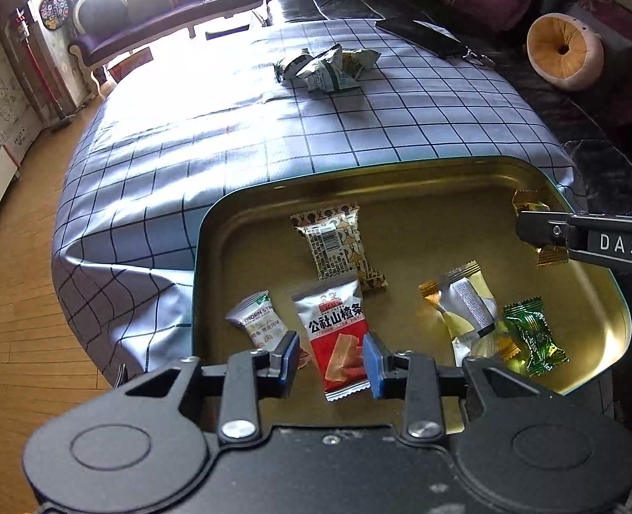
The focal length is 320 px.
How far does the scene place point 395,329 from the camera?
20.8 cm

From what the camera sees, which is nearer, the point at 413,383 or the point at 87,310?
the point at 413,383

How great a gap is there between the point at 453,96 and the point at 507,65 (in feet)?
3.018

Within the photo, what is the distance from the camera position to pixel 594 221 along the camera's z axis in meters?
0.095

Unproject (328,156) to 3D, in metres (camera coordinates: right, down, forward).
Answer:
(0.012, -0.094, 0.288)

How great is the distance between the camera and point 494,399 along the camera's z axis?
6.3 cm

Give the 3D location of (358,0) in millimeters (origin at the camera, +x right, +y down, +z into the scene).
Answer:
(215, -1455, 1339)

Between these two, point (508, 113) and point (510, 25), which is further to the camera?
point (510, 25)

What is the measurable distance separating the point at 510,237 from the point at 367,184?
13.5 centimetres

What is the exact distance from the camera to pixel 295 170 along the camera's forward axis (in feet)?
0.917

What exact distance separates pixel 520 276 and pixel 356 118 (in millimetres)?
231

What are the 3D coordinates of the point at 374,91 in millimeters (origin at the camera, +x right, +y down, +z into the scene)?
(71, -207, 350)

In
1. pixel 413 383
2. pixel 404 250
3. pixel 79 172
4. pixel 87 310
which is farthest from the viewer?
pixel 79 172

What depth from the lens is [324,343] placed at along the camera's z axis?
0.650ft

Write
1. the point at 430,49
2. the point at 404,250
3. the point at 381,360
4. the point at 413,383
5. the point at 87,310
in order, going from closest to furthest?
the point at 413,383
the point at 381,360
the point at 404,250
the point at 87,310
the point at 430,49

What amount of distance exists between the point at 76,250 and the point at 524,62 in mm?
1490

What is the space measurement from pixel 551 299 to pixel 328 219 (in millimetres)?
193

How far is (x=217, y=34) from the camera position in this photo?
4.800 ft

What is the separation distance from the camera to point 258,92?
1.186ft

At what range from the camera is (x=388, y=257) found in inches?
9.38

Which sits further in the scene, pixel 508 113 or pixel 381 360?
pixel 508 113

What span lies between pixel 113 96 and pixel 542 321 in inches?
25.83

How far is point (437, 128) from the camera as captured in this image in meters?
0.309
